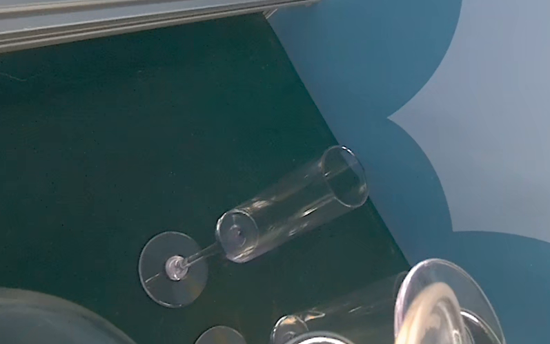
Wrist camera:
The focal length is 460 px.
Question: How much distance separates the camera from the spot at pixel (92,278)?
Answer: 45.2 cm

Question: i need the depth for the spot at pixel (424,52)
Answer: 67.2 cm

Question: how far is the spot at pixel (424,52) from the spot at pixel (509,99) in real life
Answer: 14.5 cm

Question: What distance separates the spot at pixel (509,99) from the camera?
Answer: 62.0 cm

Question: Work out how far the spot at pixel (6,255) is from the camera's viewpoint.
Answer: 42.2 cm

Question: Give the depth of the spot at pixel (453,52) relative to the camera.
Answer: 64.4 cm

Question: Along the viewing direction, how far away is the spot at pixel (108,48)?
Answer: 54.5 cm

